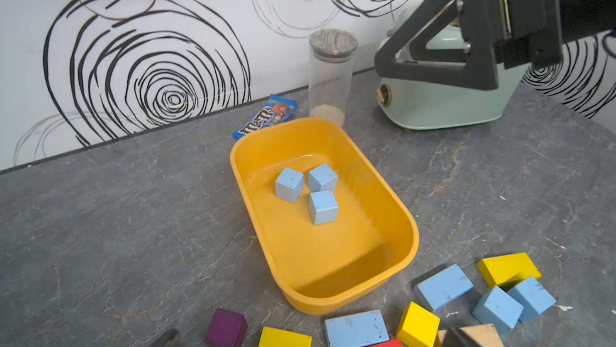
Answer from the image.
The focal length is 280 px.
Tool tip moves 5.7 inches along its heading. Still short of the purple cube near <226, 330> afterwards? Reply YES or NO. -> NO
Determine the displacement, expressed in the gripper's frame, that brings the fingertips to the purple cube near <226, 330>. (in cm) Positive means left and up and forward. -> 8.1, -15.1, 11.0
